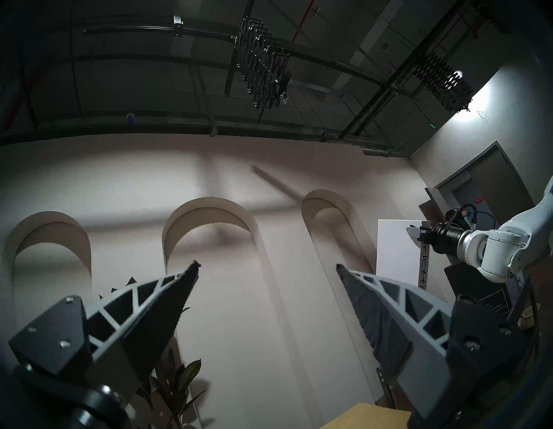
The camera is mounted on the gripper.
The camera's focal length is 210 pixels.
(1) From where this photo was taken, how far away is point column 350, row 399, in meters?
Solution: 1.38
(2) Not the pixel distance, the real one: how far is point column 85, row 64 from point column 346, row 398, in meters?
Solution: 4.91
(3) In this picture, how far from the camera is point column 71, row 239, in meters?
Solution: 1.39
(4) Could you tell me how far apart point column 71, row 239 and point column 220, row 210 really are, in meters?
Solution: 1.27
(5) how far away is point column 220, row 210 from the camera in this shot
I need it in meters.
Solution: 2.03
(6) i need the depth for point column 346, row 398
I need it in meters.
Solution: 1.38
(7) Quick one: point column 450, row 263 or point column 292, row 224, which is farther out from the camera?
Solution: point column 450, row 263
